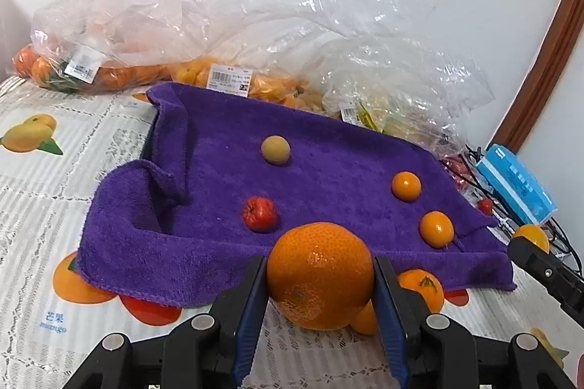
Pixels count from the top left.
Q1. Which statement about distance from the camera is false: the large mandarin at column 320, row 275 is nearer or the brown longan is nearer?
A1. the brown longan is nearer

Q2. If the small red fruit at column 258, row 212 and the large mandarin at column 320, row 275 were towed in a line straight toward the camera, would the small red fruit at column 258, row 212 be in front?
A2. no

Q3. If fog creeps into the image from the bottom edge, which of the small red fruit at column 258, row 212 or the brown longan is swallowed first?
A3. the small red fruit

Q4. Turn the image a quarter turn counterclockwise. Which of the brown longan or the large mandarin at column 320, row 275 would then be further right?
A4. the large mandarin

